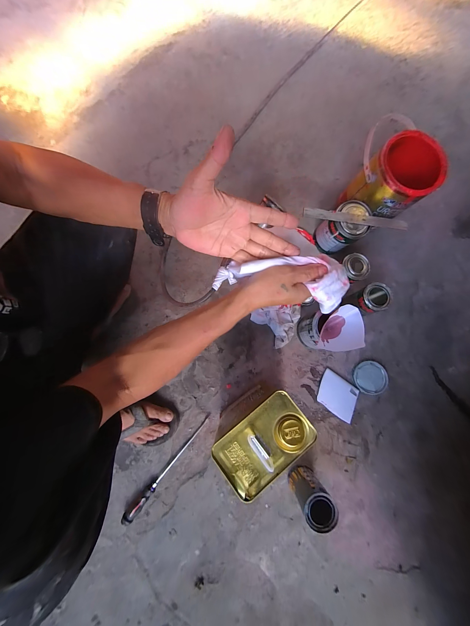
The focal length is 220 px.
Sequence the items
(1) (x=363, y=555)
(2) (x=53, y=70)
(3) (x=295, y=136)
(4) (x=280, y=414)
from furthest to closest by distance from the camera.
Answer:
(2) (x=53, y=70) > (3) (x=295, y=136) > (1) (x=363, y=555) > (4) (x=280, y=414)

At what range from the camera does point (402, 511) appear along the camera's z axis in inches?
22.52

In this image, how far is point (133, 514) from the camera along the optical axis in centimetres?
54.7

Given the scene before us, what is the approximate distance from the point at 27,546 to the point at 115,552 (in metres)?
0.54

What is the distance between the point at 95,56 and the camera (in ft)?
2.96

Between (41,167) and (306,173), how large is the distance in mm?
727

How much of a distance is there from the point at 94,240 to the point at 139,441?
494 mm

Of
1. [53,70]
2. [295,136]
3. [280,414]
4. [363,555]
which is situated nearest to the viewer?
[280,414]

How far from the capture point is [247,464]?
37.8 centimetres

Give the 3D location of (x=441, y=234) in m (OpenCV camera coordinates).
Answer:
(0.654, -0.250, 0.711)

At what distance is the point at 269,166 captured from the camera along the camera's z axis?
75.8 cm

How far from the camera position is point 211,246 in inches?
12.51

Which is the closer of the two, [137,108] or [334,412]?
[334,412]

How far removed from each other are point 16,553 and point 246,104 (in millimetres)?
1166

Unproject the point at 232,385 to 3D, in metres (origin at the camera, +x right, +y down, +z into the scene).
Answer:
(-0.008, 0.209, 0.643)

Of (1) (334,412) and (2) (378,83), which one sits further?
(2) (378,83)

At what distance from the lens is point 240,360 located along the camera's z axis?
0.65 meters

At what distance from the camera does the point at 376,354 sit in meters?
0.65

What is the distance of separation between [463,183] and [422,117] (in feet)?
0.88

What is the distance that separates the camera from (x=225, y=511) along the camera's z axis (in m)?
0.57

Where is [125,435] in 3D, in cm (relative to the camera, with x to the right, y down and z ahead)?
(-27.5, 30.7, 56.3)

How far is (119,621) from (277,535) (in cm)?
42.5
